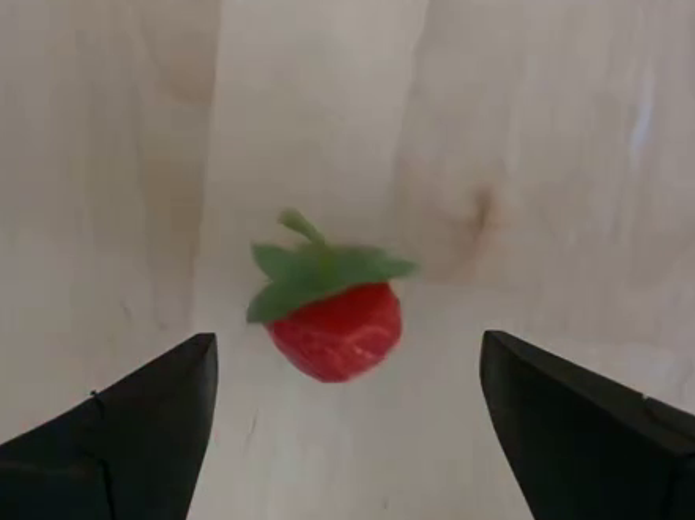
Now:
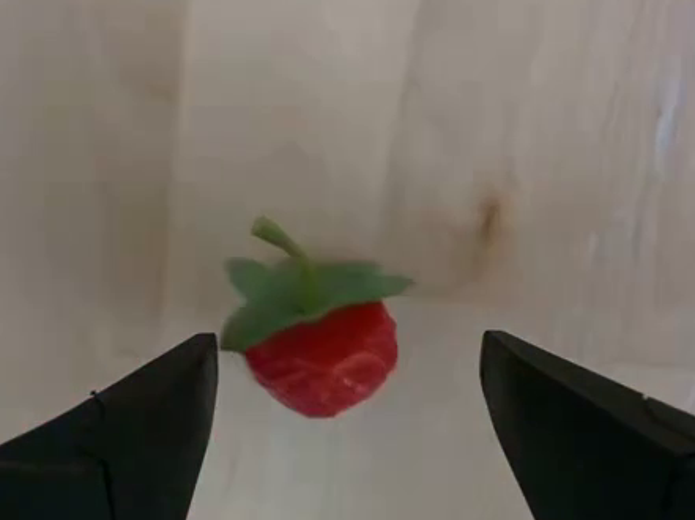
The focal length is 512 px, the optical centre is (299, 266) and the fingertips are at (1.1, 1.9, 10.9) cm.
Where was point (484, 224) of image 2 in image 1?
[479, 215]
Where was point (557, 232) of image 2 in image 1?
[543, 224]
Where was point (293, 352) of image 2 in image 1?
[311, 324]
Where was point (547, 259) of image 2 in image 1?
[534, 248]
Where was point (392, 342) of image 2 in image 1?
[397, 317]
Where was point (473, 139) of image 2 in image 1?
[470, 138]
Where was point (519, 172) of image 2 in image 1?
[510, 168]
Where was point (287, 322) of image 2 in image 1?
[306, 298]
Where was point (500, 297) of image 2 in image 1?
[492, 282]
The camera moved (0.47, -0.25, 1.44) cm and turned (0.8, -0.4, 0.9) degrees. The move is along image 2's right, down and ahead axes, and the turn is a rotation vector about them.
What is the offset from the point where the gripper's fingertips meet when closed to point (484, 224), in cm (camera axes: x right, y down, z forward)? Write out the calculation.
In image 1: (479, 215)
Lens distortion: small
Without the rotation = (479, 215) rotated by (-0.8, 0.4, -0.9) degrees = (482, 219)
Shift in y = 219 - 224 = -5 px, too small to triangulate
Estimated depth: about 11.7 cm
Right of the camera = (x - centre x) * depth / focal length = (484 - 299) * 11.7 / 512 = 4.2 cm
Down from the camera = (y - centre y) * depth / focal length = (224 - 266) * 11.7 / 512 = -1.0 cm
From the fingertips = (right, down, depth) - fingertips = (4.2, -1.0, 11.7) - (1.1, 1.9, 10.9) = (3.1, -2.9, 0.8) cm
Would closing now pinch that exact spot? no
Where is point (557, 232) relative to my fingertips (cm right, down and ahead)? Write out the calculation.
In image 1: (543, 224)
Lens distortion: small, but the parallax is too slight for a reliable depth
Estimated depth: about 11.9 cm
Right of the camera = (x - centre x) * depth / focal length = (557 - 299) * 11.9 / 512 = 6.0 cm
Down from the camera = (y - centre y) * depth / focal length = (232 - 266) * 11.9 / 512 = -0.8 cm
From the fingertips = (right, down, depth) - fingertips = (6.0, -0.8, 11.9) - (1.1, 1.9, 10.9) = (4.9, -2.7, 1.0) cm
Would closing now pinch that exact spot? no
